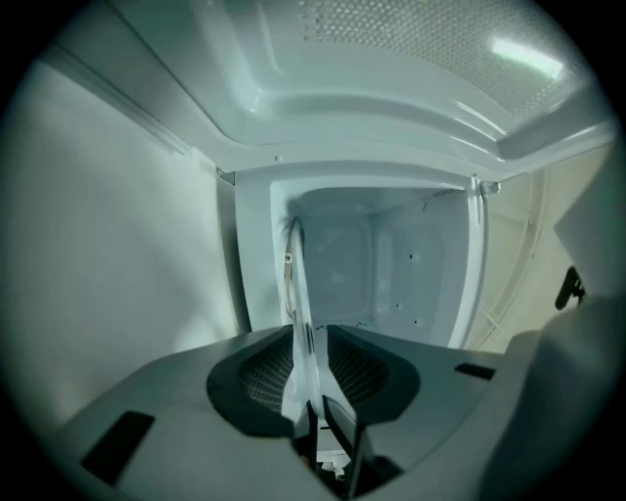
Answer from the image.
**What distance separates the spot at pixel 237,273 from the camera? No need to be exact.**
The depth is 13 centimetres.

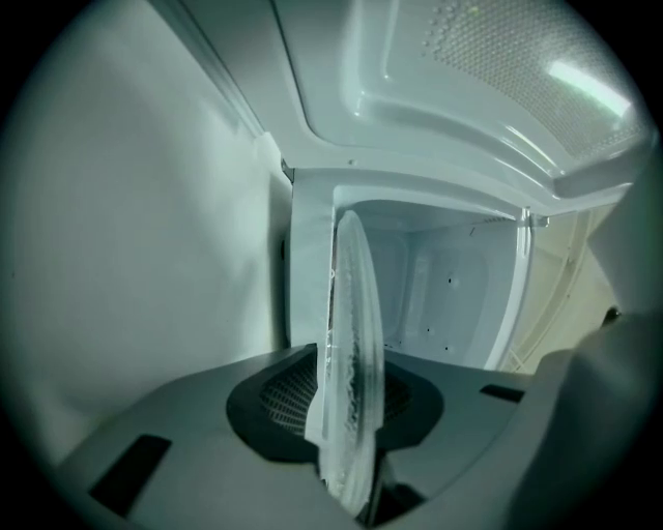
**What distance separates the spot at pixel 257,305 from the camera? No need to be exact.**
The depth is 10 centimetres.

